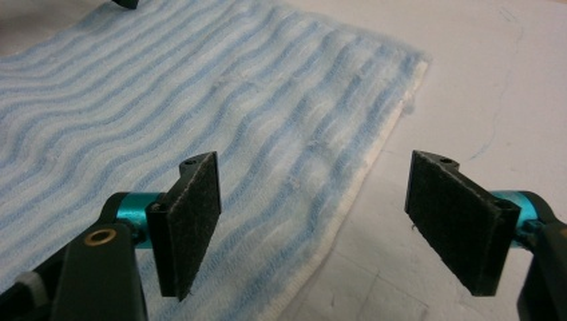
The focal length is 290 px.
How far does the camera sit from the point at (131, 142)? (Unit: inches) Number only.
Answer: 6.3
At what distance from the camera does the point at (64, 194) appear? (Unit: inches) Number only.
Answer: 5.6
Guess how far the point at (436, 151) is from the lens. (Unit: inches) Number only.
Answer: 5.8
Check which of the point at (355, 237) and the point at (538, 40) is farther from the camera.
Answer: point at (538, 40)
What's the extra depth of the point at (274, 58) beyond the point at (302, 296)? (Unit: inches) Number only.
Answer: 3.4
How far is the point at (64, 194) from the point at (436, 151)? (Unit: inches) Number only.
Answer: 7.4
